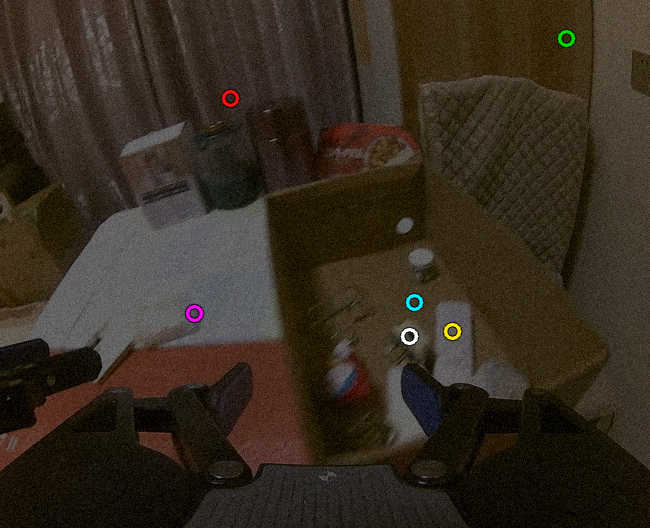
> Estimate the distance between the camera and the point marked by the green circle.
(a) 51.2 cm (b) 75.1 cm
a
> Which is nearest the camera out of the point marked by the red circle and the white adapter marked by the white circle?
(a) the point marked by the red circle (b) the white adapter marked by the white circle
b
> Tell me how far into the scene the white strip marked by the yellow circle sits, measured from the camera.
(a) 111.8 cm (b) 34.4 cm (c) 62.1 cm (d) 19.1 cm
b
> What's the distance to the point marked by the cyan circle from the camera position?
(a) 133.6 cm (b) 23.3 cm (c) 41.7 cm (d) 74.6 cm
c
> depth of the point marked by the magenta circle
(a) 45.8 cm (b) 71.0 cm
a
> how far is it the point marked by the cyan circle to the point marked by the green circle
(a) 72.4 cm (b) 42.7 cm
a
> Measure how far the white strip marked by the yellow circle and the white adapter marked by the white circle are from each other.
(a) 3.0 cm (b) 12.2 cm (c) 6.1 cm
c
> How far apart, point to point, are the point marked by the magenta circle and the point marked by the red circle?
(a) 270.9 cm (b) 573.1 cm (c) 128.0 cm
c
